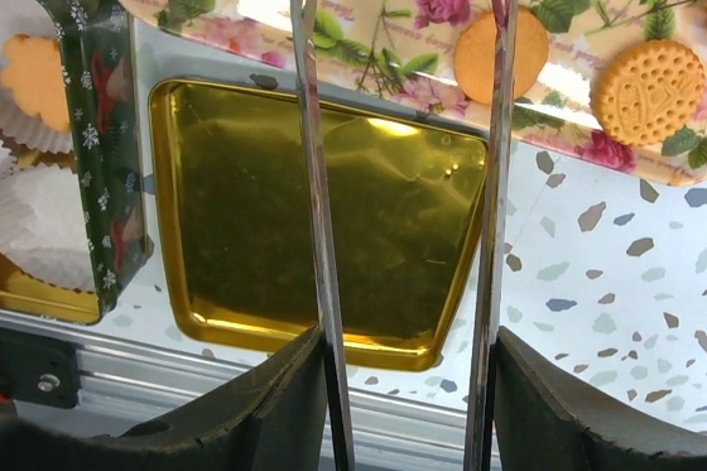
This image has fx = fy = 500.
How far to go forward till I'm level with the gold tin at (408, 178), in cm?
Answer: 13.2cm
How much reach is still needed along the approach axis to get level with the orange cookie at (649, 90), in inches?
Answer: 5.1in
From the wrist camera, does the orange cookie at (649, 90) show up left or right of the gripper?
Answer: right
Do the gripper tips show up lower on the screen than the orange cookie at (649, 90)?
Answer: yep
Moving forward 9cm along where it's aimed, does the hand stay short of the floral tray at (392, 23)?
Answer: yep
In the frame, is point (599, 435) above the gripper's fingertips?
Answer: nope
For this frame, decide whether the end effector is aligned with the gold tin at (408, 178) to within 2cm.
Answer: nope
